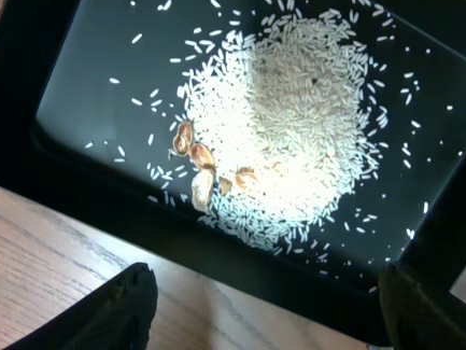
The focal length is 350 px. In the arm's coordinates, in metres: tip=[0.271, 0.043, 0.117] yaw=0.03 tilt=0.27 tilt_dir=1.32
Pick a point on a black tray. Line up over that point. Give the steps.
Black tray: pixel (24, 150)
Going straight down, the gripper lands at: (248, 173)
Error right in the image ≈ -0.130 m
Error up in the image ≈ 0.015 m
Image right, in the arm's axes = (cos(yaw), sin(yaw)) = (cos(0.03), sin(0.03)) = (1.000, 0.030)
Image up, in the arm's axes = (-sin(yaw), cos(yaw)) = (-0.030, 1.000)
Move = error right × image right + error up × image up = -0.130 × (1.000, 0.030) + 0.015 × (-0.030, 1.000) = (-0.130, 0.011) m
New position = tip + move = (0.271, 0.043) + (-0.130, 0.011) = (0.141, 0.054) m
Distance to move = √((-0.130)² + 0.011²) = 0.130 m
Lined up already (within 0.02 m)? 0.130 ≥ 0.02, so no
